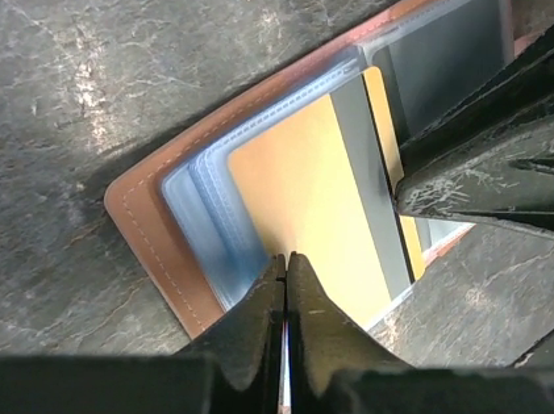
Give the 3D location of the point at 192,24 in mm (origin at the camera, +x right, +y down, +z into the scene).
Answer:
(-20, -45, 126)

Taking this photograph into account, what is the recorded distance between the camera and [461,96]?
0.181 metres

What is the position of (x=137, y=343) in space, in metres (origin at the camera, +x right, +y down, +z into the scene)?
(-0.039, 0.038, 0.144)

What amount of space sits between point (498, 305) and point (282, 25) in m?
0.197

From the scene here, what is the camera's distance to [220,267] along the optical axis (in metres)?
0.141

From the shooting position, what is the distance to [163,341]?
0.149m

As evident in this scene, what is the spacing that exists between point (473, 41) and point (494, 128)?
0.046m

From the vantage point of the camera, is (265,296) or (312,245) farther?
(312,245)

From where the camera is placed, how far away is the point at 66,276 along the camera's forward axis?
0.127 m

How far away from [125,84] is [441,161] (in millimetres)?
92

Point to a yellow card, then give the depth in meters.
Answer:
[309,180], 0.148 meters

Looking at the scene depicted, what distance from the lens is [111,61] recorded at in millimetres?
117

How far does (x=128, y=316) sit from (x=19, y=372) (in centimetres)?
11.1

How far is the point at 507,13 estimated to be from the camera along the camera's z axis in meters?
0.185

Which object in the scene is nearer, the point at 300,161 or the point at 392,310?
the point at 300,161

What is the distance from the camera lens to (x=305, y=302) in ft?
0.346

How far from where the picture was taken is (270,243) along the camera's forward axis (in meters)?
0.148
